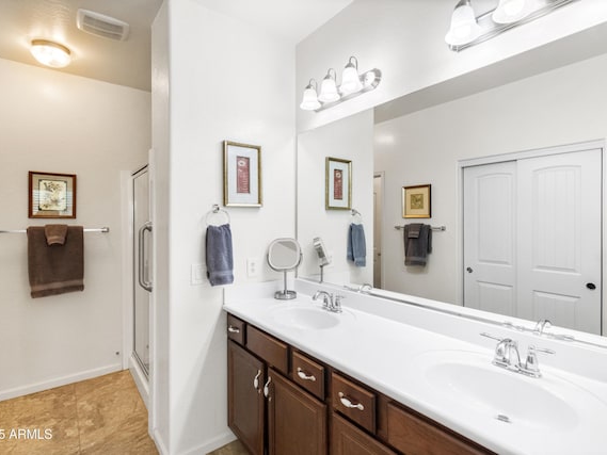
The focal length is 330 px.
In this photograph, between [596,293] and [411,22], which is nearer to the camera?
[596,293]

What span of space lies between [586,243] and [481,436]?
2.40ft

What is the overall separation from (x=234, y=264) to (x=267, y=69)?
1.29 m

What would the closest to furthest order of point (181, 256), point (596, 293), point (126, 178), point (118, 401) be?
point (596, 293), point (181, 256), point (118, 401), point (126, 178)

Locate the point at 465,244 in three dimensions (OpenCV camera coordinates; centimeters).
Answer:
(69, 7, 137)

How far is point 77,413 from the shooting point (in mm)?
2370

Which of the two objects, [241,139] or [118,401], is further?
[118,401]

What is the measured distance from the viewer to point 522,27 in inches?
44.3

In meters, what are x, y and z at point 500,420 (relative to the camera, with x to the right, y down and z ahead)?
(0.48, 0.47, 0.78)

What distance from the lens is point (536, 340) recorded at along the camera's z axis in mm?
1092

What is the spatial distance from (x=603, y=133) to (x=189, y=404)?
224 centimetres

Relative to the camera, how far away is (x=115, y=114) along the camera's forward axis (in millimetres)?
2975

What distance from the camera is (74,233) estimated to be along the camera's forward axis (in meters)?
2.70

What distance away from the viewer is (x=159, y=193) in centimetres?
197

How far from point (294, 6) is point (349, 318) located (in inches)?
70.2

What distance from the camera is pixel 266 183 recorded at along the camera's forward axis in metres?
2.17

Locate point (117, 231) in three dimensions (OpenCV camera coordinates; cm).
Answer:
(-164, 4, 296)

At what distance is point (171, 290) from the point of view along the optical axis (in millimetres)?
1826

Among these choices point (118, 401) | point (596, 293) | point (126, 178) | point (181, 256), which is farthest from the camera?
point (126, 178)

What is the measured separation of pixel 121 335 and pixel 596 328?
333cm

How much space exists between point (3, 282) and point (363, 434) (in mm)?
2892

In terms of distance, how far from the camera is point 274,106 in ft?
7.27

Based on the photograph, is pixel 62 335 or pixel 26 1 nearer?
pixel 26 1
